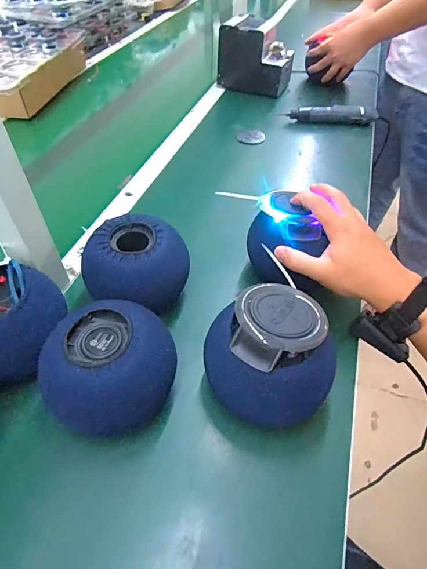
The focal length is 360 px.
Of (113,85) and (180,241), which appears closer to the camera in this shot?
(180,241)

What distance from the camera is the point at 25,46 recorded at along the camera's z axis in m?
0.92

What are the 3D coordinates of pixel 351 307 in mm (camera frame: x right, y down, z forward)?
(183, 31, 485)

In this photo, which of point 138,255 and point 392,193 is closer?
point 138,255

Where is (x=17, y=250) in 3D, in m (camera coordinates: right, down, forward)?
(-0.229, -0.040, 0.425)

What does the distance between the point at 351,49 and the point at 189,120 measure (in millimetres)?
446

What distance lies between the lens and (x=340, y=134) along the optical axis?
2.926 ft

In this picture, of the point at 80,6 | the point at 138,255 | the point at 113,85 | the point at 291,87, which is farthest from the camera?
the point at 113,85

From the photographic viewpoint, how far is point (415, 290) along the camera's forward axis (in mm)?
392

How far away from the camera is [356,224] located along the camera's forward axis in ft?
1.41

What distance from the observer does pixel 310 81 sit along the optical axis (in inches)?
40.89

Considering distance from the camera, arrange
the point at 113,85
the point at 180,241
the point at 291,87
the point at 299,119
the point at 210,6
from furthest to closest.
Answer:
the point at 210,6 → the point at 113,85 → the point at 291,87 → the point at 299,119 → the point at 180,241

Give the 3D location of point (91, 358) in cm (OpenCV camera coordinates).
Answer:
(-11.5, 7.1, 34.6)

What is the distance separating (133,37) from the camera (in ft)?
4.30

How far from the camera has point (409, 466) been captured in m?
1.17

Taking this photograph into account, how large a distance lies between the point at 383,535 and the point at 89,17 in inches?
74.21

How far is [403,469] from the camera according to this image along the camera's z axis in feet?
3.89

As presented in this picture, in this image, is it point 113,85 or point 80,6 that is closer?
point 80,6

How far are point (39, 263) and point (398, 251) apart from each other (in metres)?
1.26

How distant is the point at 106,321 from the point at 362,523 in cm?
125.8

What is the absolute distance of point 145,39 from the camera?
147.1cm

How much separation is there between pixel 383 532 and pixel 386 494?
0.11 meters

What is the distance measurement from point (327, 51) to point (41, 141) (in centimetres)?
76.0
